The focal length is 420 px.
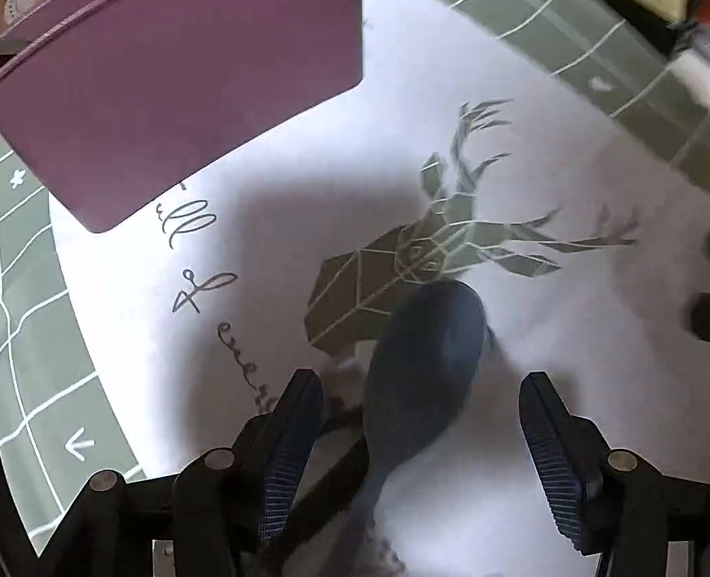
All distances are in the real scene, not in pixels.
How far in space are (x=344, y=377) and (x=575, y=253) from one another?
0.368 feet

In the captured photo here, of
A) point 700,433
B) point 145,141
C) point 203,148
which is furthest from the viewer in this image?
point 203,148

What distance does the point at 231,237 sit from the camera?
7.22 inches

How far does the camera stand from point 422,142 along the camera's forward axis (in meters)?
0.198

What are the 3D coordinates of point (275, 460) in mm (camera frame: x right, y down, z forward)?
(-18, 37, 83)

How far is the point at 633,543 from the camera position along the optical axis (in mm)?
47

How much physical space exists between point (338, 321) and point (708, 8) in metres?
0.382

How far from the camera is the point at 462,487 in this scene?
13.2 cm

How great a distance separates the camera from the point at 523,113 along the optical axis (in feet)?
0.665

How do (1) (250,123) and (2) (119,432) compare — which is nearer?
(2) (119,432)

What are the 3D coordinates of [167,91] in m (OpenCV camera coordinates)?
(-0.085, -0.083, 0.154)

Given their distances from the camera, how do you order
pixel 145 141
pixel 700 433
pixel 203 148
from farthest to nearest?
pixel 203 148
pixel 145 141
pixel 700 433

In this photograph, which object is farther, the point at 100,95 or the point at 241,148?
the point at 241,148

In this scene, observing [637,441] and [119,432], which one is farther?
[119,432]

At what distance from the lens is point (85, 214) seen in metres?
0.176

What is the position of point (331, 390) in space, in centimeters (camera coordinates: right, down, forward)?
(-0.9, 3.8, 15.2)

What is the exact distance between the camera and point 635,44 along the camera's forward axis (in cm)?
20.3

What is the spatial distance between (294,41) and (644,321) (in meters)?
0.205

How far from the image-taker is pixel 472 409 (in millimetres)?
143

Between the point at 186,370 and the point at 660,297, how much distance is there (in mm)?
208

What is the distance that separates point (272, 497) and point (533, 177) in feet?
0.581

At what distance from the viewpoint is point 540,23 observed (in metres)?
0.227

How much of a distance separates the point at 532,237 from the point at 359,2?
0.471 feet
